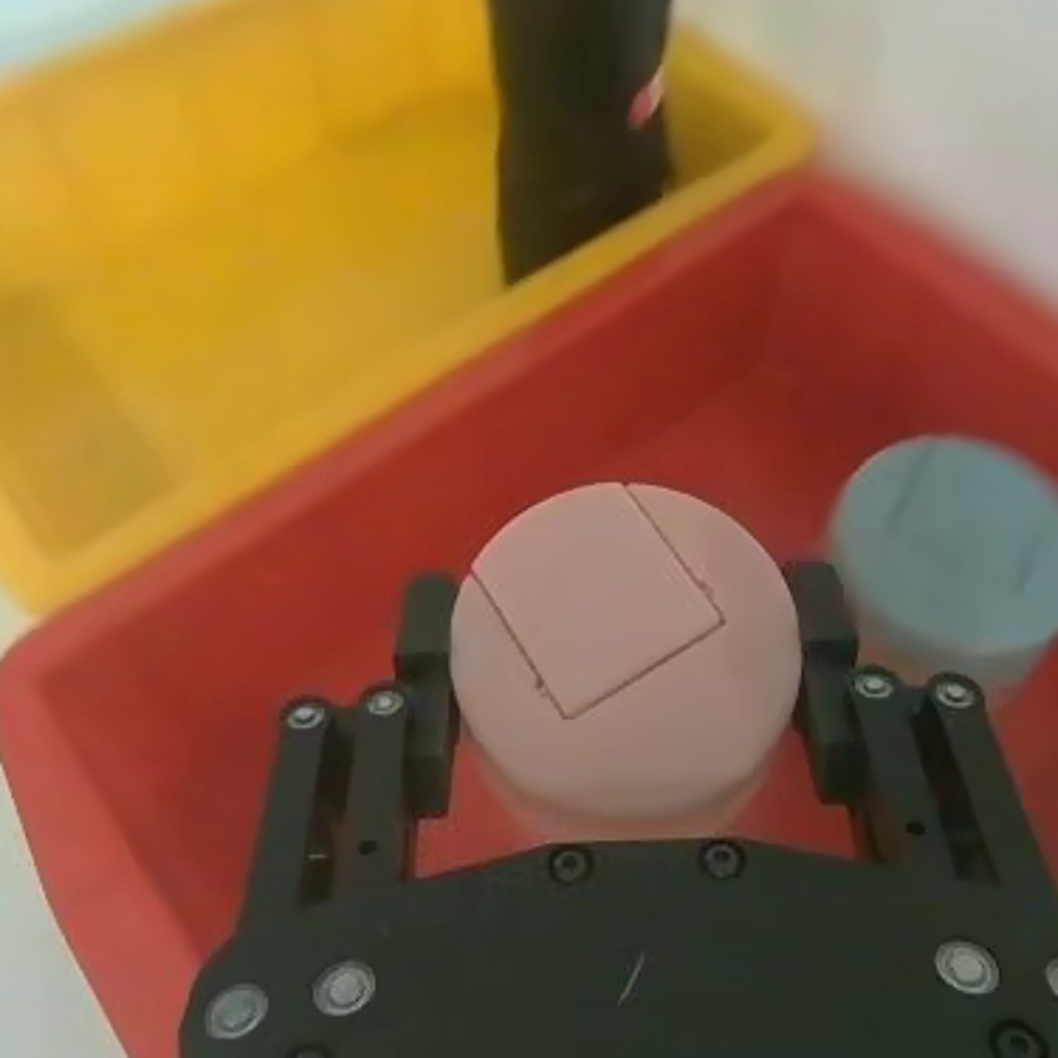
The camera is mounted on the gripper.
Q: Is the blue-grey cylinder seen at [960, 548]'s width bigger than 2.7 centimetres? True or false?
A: True
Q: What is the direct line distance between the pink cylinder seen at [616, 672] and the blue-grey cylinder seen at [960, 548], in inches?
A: They're about 4 inches apart.
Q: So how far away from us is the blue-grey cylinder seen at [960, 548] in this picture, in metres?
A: That's 0.21 metres.
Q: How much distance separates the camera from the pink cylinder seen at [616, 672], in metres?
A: Around 0.15 metres.
